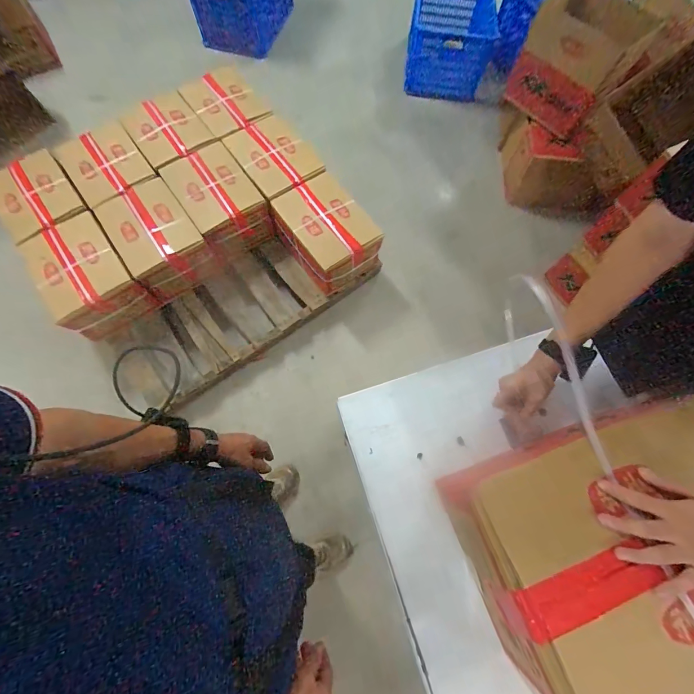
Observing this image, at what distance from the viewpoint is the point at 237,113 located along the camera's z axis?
1507 millimetres

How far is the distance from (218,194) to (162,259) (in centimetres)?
33.8

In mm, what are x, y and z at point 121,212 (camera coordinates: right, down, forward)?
(-847, -508, 1281)

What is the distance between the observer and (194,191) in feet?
4.271

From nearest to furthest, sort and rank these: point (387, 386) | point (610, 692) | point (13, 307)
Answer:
point (610, 692)
point (387, 386)
point (13, 307)

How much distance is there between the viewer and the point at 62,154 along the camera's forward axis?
1303 millimetres

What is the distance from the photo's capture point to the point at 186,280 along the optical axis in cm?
132.3

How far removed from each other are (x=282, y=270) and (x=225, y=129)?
67.9cm

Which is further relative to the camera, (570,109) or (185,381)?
(570,109)

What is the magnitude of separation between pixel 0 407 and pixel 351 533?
120.8 centimetres

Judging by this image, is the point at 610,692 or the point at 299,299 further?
the point at 299,299

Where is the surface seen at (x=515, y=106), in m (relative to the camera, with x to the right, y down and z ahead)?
(0.799, -1.141, 1.613)

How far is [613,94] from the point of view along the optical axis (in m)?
1.306

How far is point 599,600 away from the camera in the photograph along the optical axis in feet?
1.290

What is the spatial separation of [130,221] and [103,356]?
0.516 m

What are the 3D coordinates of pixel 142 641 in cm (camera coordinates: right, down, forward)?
(-21.9, 31.6, 36.5)

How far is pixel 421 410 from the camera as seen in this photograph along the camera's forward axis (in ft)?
2.260

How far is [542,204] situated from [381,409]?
152.0 cm

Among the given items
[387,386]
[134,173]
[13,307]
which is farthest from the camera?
[134,173]

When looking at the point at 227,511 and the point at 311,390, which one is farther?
the point at 311,390

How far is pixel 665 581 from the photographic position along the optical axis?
392 millimetres

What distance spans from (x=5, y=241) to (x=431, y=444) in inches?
59.70

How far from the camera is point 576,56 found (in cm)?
132.7
